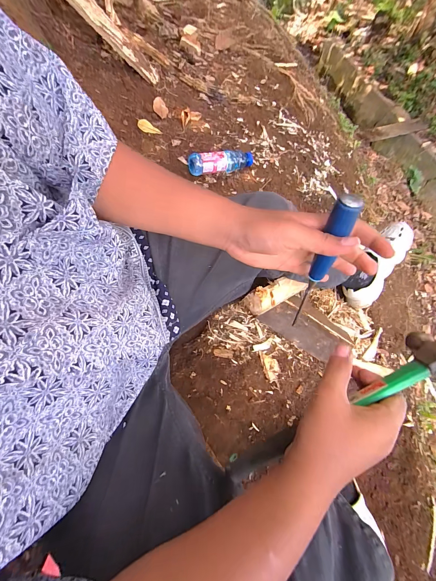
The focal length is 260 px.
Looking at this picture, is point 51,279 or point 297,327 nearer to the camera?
point 51,279

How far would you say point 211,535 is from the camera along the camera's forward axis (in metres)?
0.214

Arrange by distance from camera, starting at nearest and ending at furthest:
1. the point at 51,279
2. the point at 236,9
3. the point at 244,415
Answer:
the point at 51,279 < the point at 244,415 < the point at 236,9

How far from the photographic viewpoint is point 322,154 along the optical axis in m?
1.163

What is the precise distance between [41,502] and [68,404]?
0.072 metres

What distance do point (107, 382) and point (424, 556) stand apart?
1005mm

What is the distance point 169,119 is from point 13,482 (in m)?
1.058

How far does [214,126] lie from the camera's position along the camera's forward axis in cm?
100.4

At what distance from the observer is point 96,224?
9.31 inches

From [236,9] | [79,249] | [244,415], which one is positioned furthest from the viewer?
[236,9]

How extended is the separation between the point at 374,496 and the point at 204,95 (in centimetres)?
145.0

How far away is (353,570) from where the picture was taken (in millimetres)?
346

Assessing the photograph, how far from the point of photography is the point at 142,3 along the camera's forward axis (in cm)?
111.8

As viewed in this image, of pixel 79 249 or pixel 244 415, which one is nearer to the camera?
pixel 79 249

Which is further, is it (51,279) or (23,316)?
(51,279)

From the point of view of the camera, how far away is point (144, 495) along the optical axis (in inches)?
11.06

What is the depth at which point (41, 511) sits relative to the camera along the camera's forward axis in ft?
0.686

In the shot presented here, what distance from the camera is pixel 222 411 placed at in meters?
0.598

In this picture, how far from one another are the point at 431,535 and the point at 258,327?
2.624ft

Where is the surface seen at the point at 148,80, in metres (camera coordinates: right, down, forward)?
(-0.264, -0.793, 0.990)

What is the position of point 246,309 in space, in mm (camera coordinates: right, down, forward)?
(75, 50, 706)

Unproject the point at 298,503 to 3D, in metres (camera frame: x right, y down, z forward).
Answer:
(0.060, 0.158, 0.194)

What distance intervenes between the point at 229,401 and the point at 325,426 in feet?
1.355
